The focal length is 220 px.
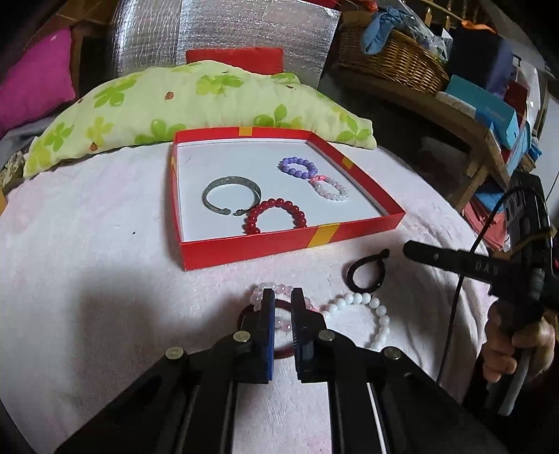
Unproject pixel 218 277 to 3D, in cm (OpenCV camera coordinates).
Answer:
(-4.8, 3.1, 16.6)

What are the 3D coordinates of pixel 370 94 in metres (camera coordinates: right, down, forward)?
(0.493, -0.779, 0.880)

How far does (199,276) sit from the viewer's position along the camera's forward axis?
0.163 m

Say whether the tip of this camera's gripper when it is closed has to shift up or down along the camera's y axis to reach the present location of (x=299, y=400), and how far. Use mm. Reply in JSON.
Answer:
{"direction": "down", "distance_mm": 72}

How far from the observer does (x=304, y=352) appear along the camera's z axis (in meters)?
0.076

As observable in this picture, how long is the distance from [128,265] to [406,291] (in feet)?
0.881

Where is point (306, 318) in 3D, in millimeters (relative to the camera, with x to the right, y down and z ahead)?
(13, 36, 93)

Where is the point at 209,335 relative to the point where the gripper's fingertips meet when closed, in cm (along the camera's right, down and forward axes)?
(-4.7, 3.1, 0.2)

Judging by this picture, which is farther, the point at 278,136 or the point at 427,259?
the point at 278,136

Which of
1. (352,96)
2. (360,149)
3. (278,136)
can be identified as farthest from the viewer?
(352,96)

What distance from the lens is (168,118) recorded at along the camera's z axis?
304 mm

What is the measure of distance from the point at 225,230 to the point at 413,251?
0.185 m

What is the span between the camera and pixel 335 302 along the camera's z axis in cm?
16.8

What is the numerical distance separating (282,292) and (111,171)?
12.05 inches

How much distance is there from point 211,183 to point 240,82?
0.958ft

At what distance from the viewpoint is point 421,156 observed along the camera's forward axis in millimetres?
752

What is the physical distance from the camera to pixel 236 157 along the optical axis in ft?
0.997

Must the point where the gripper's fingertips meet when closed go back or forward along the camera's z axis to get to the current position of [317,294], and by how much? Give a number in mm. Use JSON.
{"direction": "forward", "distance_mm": 42}

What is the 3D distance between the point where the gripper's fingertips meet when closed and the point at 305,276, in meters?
0.057

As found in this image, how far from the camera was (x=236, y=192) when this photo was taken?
0.790ft

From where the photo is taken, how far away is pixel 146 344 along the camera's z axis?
114mm

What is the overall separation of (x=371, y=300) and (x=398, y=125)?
1.033 metres

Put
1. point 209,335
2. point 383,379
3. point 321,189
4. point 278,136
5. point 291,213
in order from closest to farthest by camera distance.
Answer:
point 383,379, point 209,335, point 291,213, point 321,189, point 278,136

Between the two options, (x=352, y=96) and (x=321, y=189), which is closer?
(x=321, y=189)

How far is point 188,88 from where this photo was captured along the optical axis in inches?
12.18

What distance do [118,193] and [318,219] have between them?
0.821 feet

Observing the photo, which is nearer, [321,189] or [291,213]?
[291,213]
